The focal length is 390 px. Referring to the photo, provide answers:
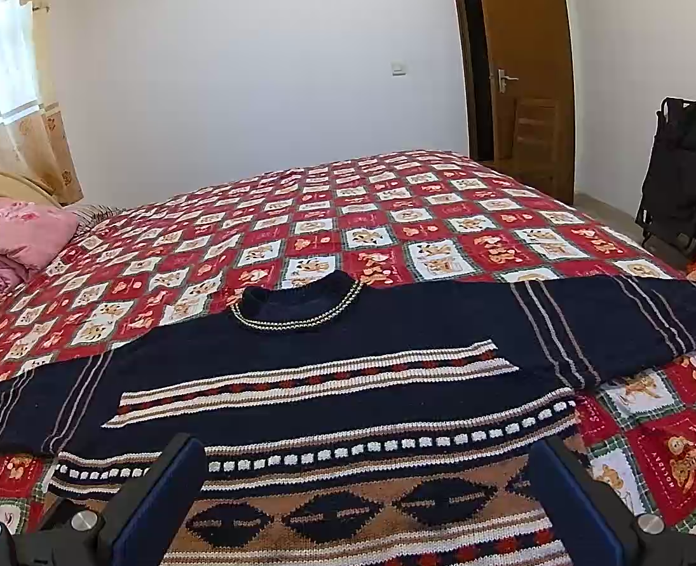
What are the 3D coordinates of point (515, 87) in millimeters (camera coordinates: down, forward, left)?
(-1263, 2084, -1028)

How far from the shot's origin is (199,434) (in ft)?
0.993

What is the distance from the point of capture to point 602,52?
1.882 metres

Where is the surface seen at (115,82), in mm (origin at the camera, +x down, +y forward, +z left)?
(-1225, 1802, 1378)

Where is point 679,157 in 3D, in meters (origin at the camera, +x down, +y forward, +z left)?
(-0.700, 1.369, -1.644)

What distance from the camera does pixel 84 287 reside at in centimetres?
72.1

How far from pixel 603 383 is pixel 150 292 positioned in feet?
2.253

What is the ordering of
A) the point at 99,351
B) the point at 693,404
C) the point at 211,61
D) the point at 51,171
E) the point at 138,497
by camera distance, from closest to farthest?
the point at 138,497 < the point at 693,404 < the point at 99,351 < the point at 51,171 < the point at 211,61

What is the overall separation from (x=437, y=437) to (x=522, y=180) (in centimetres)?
234.4

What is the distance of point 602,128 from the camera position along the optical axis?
2126mm

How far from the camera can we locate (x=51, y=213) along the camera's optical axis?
1.178 meters

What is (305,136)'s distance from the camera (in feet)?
7.335

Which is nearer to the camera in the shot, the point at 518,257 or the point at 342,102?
the point at 518,257

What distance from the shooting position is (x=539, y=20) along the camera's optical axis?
1.931m

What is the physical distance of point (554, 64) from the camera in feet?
6.812

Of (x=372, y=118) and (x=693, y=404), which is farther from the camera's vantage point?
(x=372, y=118)

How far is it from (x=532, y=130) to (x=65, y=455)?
2585mm

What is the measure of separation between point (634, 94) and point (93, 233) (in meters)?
2.928

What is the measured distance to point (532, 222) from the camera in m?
0.658

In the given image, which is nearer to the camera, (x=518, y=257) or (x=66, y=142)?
(x=518, y=257)

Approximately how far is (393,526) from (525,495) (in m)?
0.095

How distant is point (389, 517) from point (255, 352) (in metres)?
0.227

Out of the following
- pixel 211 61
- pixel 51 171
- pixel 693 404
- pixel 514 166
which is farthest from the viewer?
pixel 514 166
